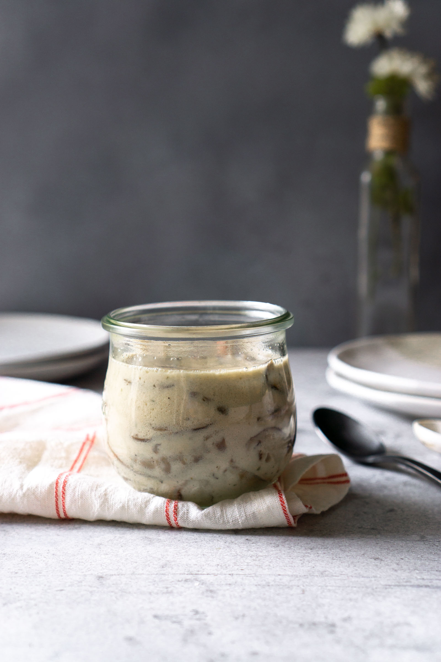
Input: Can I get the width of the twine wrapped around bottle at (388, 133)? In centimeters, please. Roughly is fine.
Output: 3 cm.
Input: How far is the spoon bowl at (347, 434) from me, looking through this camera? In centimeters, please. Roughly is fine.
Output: 43 cm.
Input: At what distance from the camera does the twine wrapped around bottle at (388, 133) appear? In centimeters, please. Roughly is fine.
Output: 64 cm.
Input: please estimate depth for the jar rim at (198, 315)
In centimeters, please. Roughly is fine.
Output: 41 cm.
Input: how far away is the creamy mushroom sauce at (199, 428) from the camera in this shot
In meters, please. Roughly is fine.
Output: 0.34 m.
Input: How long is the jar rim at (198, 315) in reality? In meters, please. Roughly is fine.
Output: 0.08 m.
